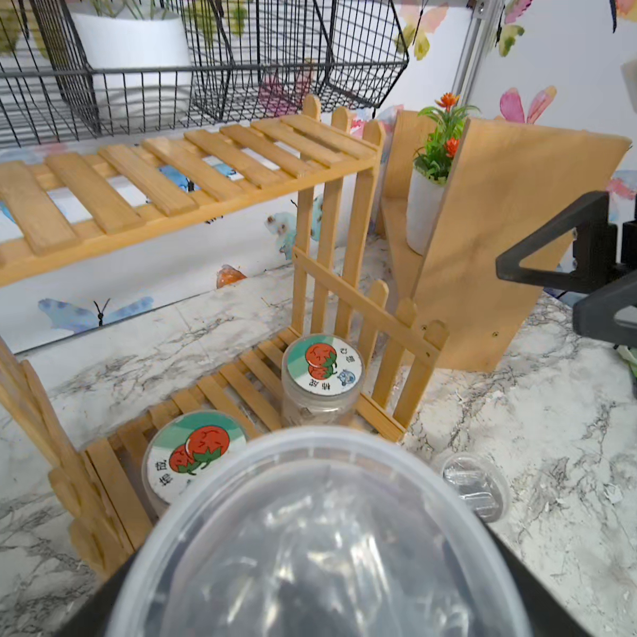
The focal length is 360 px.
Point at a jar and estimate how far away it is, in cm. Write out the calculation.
Location: (323, 363)
Edge pixels: (282, 380), (363, 379)
Apparent span = sqrt((363 - 282)**2 + (380 - 379)**2) = 81 px
Actual span ~ 7.8 cm
Distance = focal length * actual span / apparent span = 360 * 7.8 / 81 = 34.7 cm
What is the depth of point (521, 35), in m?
0.64
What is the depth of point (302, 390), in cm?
33.4
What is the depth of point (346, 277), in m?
0.39
